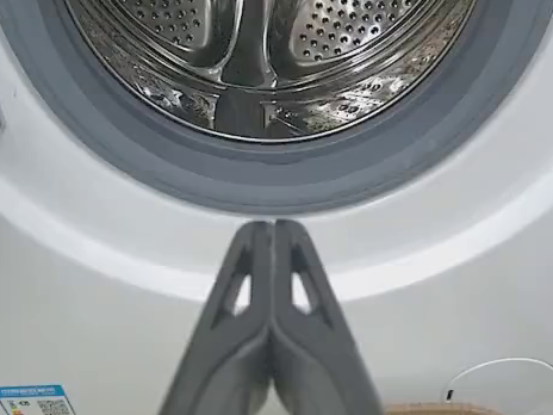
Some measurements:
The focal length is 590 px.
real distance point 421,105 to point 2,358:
418 mm.
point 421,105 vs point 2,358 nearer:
Point 421,105.
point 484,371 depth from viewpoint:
538 mm.
